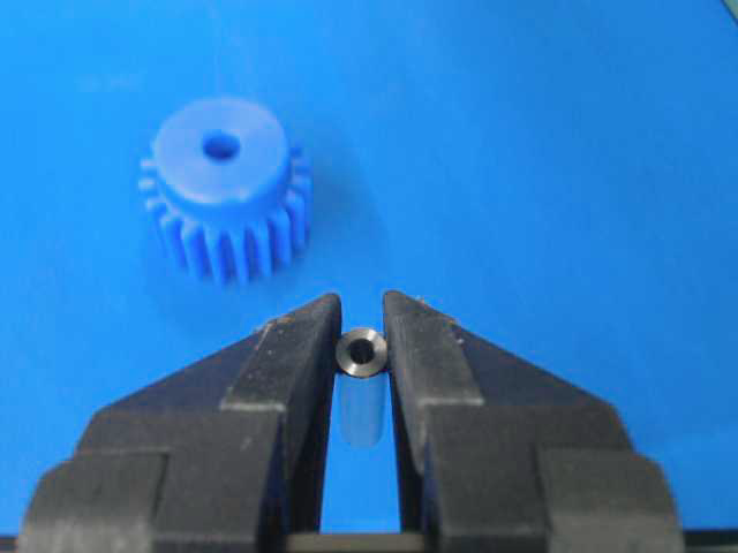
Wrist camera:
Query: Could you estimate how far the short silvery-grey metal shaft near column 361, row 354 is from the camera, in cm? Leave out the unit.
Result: 15.9
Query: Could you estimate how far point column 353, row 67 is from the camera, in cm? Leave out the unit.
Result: 35.4
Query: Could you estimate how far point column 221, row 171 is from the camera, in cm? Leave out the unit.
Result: 26.7
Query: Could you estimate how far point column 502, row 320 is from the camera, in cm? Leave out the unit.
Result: 29.2
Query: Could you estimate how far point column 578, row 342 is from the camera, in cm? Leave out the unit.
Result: 29.0
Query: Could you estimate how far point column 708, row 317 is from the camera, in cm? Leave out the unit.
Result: 30.0
